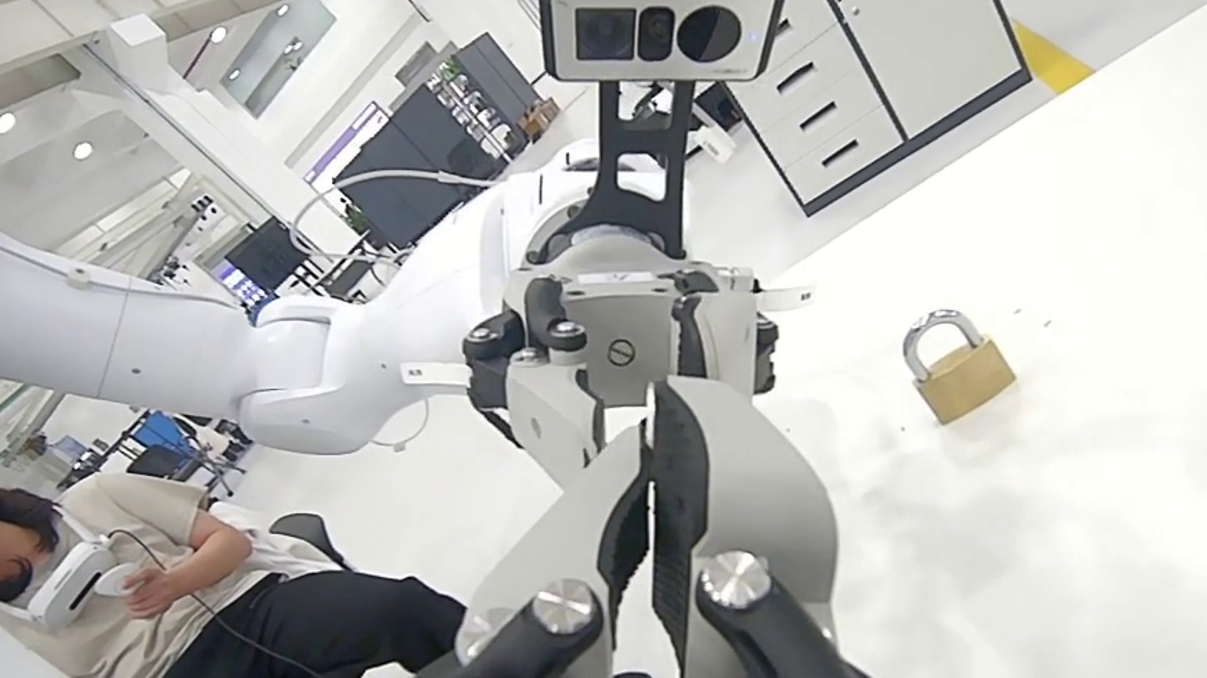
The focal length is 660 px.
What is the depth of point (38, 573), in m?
1.140
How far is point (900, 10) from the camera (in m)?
1.770
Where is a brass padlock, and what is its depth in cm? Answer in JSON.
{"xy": [969, 378], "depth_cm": 34.3}
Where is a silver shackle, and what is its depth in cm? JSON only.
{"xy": [937, 317], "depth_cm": 33.6}
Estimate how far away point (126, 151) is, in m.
5.247
